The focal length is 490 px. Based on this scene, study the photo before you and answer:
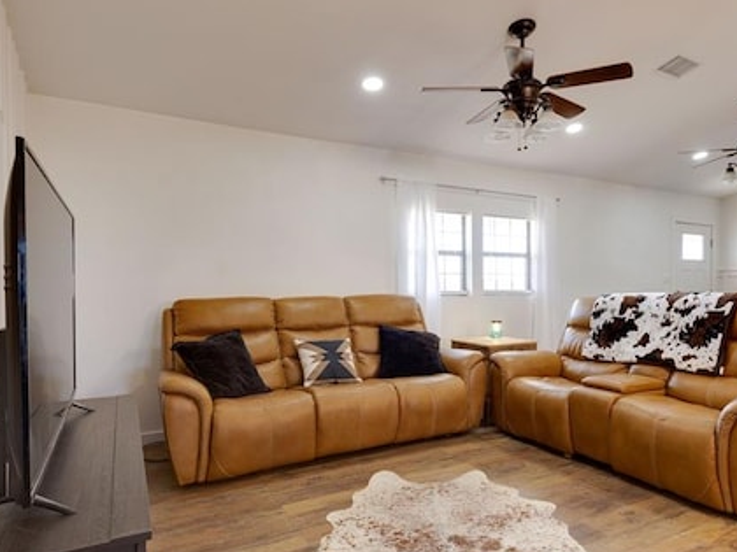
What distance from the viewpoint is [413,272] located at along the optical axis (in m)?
4.64

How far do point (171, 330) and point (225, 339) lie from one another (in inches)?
16.9

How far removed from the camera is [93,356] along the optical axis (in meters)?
3.61

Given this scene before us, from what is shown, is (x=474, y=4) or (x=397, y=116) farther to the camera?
(x=397, y=116)

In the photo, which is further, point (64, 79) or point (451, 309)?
point (451, 309)

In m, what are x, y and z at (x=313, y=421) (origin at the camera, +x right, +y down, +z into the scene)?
(-0.33, 0.91, 3.03)

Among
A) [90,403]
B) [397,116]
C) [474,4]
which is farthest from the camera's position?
[397,116]

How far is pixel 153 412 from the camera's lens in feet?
12.3

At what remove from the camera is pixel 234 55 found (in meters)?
3.21

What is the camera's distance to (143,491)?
1.25 m

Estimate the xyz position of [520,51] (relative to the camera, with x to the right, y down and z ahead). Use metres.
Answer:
(0.84, -1.22, 2.65)

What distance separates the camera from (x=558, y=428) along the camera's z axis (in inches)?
118

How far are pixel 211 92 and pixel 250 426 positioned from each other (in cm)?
230

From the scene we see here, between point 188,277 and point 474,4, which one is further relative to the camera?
point 188,277

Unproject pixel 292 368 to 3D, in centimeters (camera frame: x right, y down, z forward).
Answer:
(-54, 69, 364)

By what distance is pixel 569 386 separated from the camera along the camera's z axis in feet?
10.3

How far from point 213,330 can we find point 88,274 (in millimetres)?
942

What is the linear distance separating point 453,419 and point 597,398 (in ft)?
3.48

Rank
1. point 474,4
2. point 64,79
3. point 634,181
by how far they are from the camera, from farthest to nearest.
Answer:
point 634,181 → point 64,79 → point 474,4

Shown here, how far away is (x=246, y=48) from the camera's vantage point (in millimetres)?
3156

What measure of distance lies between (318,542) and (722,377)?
7.95 feet

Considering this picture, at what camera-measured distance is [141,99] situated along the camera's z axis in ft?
12.0

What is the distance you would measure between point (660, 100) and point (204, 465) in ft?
14.9
